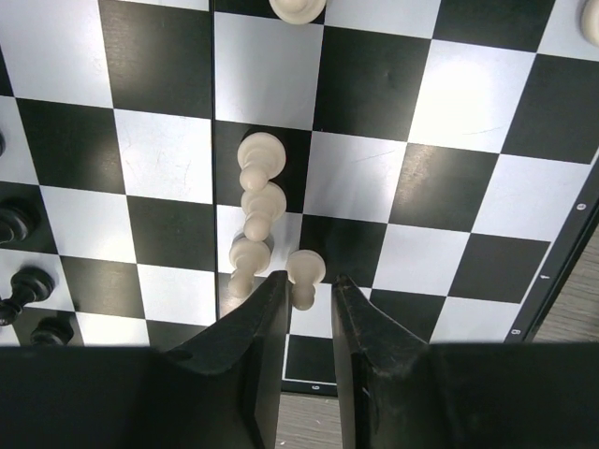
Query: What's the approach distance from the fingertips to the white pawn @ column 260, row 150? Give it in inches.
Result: Still 0.8 inches.
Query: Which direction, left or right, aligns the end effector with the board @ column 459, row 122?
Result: Looks like right.
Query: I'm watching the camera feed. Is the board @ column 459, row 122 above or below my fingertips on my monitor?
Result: The board @ column 459, row 122 appears above the fingertips in the picture.
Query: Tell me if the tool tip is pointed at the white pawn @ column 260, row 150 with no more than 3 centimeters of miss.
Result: No.
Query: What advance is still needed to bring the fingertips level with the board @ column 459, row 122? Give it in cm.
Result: About 2.7 centimeters along the axis.
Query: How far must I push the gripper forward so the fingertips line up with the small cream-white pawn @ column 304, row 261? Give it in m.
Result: 0.006 meters from the fingertips.
